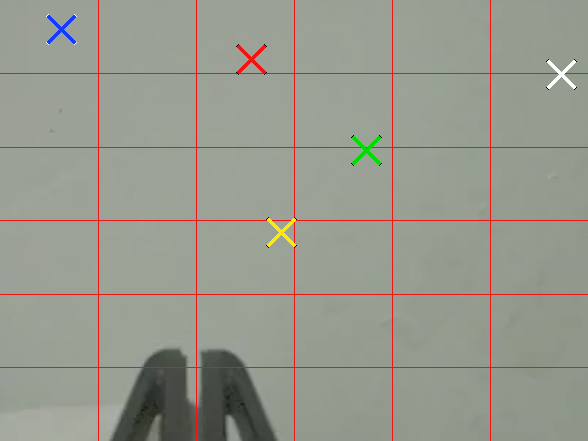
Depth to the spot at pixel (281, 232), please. roughly 19.2cm
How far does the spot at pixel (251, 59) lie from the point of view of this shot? roughly 18.1cm
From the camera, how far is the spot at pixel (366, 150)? roughly 18.7cm
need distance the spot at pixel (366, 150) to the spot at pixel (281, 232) roughly 3.0cm
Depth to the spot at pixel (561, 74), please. roughly 18.6cm
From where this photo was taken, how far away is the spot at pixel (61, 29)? roughly 17.6cm
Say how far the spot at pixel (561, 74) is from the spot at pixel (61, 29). roughly 12.3cm
